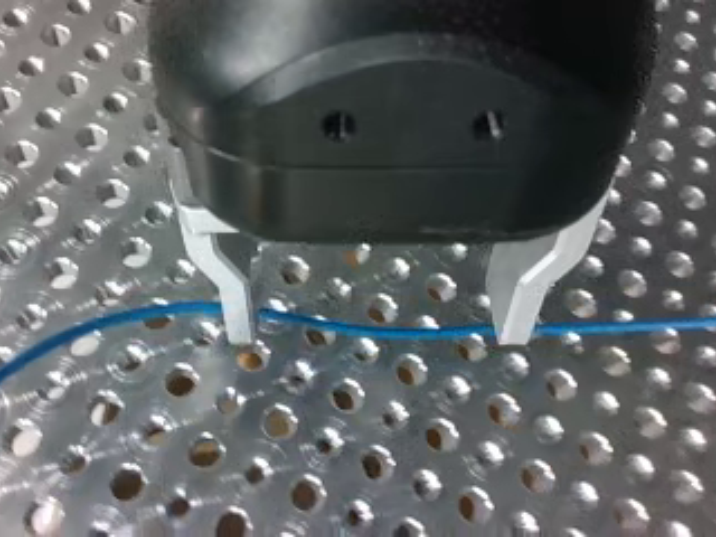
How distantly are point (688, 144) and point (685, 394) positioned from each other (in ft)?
0.307

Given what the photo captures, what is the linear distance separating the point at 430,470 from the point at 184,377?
7.1 cm

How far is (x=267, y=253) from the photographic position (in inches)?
7.79

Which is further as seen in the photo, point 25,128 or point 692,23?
point 692,23

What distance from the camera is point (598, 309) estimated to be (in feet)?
0.700

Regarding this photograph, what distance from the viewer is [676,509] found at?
193 millimetres

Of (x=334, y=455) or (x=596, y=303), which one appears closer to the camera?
(x=334, y=455)

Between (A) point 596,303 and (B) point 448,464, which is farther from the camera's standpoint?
(A) point 596,303

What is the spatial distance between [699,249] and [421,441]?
0.119 m

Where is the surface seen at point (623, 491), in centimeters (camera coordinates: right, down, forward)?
(7.4, 6.2, 19.2)

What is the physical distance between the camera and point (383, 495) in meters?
0.177

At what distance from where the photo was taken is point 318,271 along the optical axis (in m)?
0.199

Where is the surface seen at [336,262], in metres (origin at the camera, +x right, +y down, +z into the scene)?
(-0.006, -0.002, 0.202)

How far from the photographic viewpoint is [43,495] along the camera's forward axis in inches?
6.29

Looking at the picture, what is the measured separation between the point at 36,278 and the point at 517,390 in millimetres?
138

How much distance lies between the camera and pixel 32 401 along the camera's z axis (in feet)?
0.550

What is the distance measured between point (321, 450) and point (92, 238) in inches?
3.42

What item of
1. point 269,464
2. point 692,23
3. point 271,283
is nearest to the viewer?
point 269,464

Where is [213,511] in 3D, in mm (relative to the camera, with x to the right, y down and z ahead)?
(-36, 61, 167)

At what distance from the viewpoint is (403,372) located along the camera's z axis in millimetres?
193

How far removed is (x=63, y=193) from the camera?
0.192 meters

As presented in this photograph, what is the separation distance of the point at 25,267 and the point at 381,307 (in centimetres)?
9.9

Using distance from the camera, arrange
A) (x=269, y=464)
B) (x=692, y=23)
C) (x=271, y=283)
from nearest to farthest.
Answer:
(x=269, y=464)
(x=271, y=283)
(x=692, y=23)
